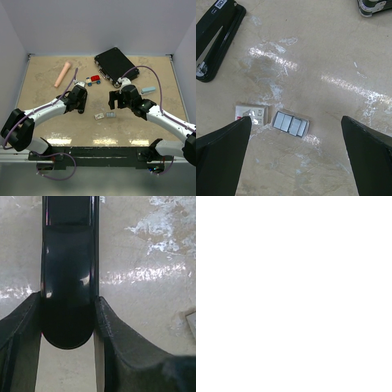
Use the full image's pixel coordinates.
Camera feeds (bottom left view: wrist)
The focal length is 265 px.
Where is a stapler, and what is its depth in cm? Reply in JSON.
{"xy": [69, 215], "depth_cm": 13.9}
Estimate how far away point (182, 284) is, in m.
0.205
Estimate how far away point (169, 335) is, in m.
0.214
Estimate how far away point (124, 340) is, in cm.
8.3
